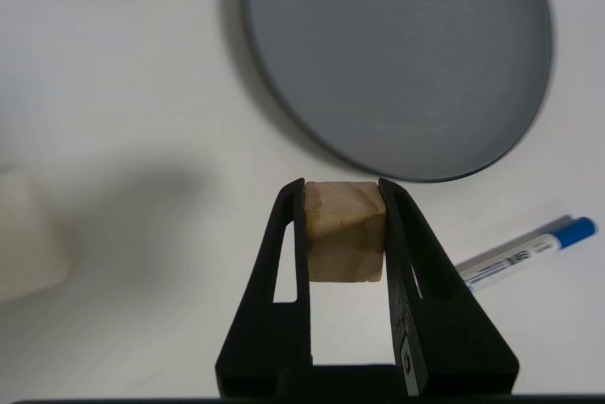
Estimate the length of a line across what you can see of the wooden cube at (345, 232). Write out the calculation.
Physical span ≈ 3.3 cm
Endpoints: (345, 182), (345, 282)
Span in pixels = 282 - 182 = 100 px
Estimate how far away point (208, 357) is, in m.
0.217
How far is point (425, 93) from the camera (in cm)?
26.0
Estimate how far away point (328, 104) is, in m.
0.236
